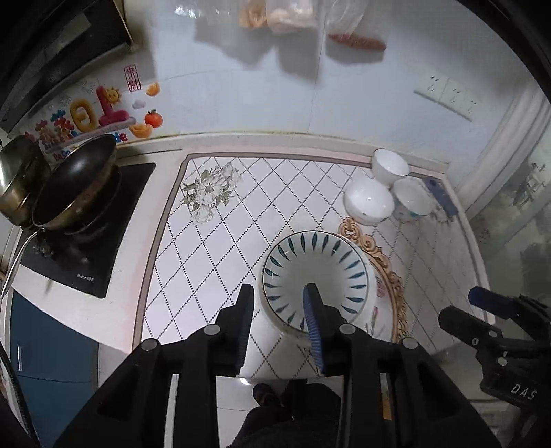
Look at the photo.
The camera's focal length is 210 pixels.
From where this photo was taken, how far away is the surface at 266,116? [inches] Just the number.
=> 18.9
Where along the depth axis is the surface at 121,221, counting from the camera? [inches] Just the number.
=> 15.9
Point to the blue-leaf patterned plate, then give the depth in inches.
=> 314,272, 14.1 inches
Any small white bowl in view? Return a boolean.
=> true
